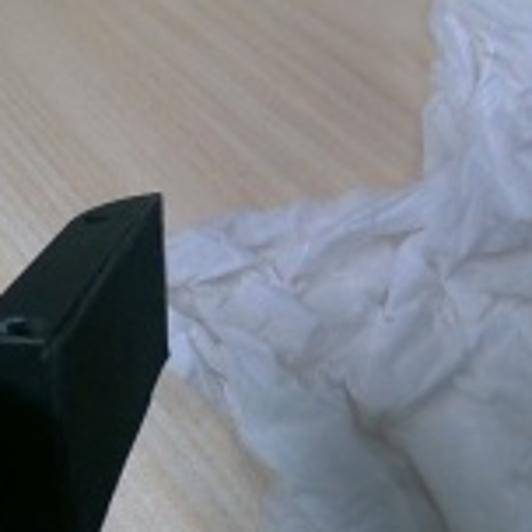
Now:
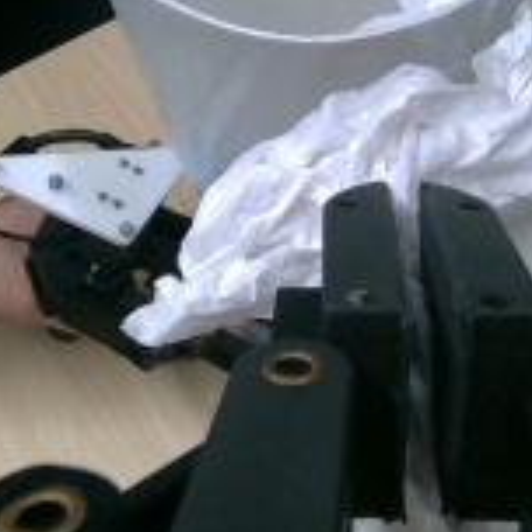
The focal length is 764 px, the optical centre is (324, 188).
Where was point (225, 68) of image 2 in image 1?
out of view
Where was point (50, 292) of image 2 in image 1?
out of view
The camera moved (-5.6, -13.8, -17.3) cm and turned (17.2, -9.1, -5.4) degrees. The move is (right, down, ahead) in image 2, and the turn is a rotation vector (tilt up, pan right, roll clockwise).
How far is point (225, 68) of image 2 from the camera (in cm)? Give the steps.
In image 1: out of view, so can't triangulate
Estimated depth: about 24.3 cm
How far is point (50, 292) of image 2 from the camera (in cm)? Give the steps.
In image 1: out of view, so can't triangulate
Estimated depth: about 36.1 cm
